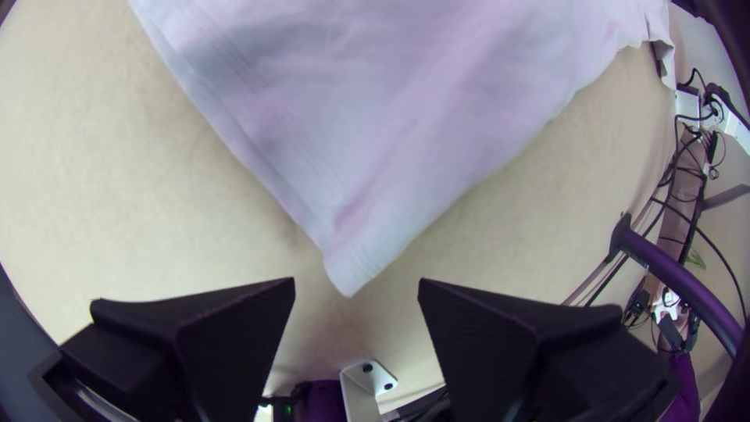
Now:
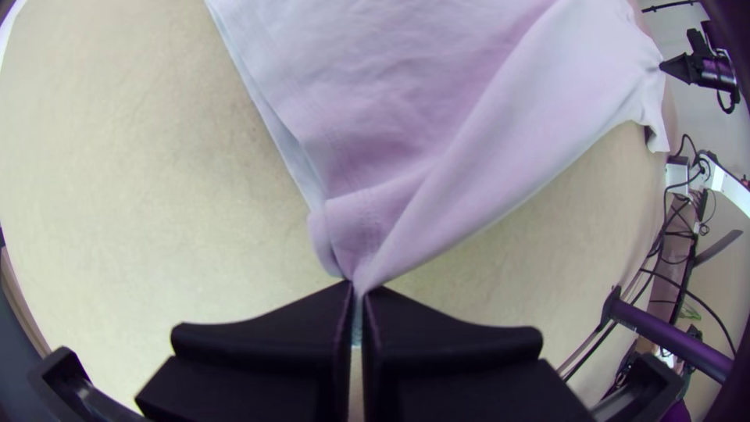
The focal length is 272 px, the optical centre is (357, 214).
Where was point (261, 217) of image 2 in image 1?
[162, 142]
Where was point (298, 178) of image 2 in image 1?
[192, 89]
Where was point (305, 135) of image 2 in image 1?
[193, 41]
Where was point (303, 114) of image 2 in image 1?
[190, 21]
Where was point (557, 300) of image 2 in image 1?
[557, 221]
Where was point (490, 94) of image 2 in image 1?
out of view
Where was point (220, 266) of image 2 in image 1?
[138, 205]
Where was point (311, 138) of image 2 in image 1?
[198, 42]
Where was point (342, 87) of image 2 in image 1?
out of view
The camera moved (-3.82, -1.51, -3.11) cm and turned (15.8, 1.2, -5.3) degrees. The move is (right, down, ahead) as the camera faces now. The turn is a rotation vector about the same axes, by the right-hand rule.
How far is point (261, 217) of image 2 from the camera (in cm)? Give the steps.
Match in image 1: (162, 142)
Lens distortion: too large to triangulate
Estimated depth ~ 12.9 cm
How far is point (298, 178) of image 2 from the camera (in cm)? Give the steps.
Match in image 1: (192, 89)
Lens distortion: too large to triangulate
Estimated depth ~ 13.0 cm
